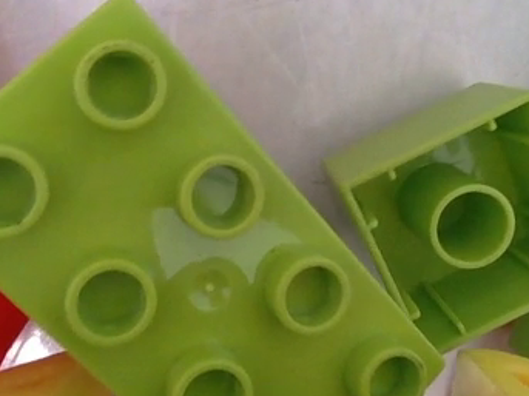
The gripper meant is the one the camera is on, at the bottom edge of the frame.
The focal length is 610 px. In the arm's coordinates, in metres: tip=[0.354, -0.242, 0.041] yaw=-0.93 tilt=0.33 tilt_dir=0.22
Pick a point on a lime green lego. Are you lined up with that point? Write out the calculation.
Lime green lego: at (184, 275)
Where the gripper would land: (280, 381)
Offset right in the picture ≈ -0.014 m
Offset up in the picture ≈ 0.025 m
Picture right, in the arm's axes = (cos(yaw), sin(yaw)) = (cos(-0.93), sin(-0.93)) = (0.598, -0.802)
Picture up, in the arm's axes = (-sin(yaw), cos(yaw)) = (0.802, 0.598)
Move = offset right × picture right + offset up × picture up = -0.014 × (0.598, -0.802) + 0.025 × (0.802, 0.598) = (0.012, 0.026) m
New position = tip + move = (0.354, -0.242) + (0.012, 0.026) = (0.366, -0.216) m
Length of the move = √(0.012² + 0.026²) = 0.029 m
Lined up (within 0.02 m)? 0.029 ≥ 0.02, so no
